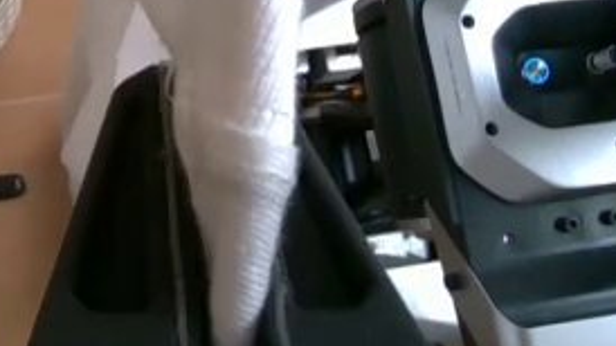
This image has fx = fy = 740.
viewer distance to the spot at column 565, row 34 (metres): 0.47
true distance the spot at column 333, row 21 to the spot at column 565, row 34 (metres): 0.65
farthest of the spot at column 392, row 108 and the spot at column 347, row 140: spot at column 347, row 140
the spot at column 488, row 37 depth value (metres): 0.45
distance from camera to the spot at column 608, row 10 (metres): 0.47
depth reading for the spot at column 333, row 21 (metres): 1.09
